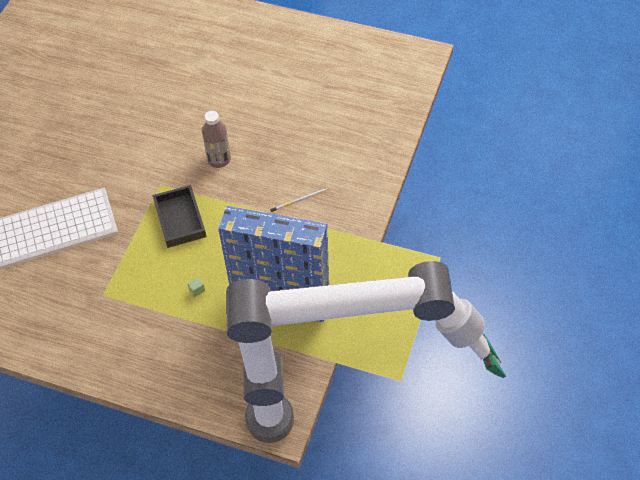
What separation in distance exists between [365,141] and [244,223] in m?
0.572

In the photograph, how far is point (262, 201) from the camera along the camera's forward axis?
2.268 meters

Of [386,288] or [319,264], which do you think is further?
[319,264]

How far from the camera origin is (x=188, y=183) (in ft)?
7.553

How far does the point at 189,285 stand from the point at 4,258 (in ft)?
1.385

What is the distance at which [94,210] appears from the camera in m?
2.245

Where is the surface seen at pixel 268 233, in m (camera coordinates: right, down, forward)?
(-0.097, -0.012, 1.870)

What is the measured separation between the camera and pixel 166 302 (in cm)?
212.6

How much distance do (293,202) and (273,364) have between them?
0.598 m

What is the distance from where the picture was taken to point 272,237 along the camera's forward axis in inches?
73.43

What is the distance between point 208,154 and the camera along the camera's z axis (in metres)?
2.295

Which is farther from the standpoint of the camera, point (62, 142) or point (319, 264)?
point (62, 142)

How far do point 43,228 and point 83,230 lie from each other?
91 millimetres

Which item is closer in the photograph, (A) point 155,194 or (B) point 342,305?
(B) point 342,305

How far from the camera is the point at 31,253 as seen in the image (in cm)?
218.8

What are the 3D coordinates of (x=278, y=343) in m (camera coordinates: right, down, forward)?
(-0.086, 0.214, 2.064)

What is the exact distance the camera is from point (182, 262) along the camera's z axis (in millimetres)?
2181
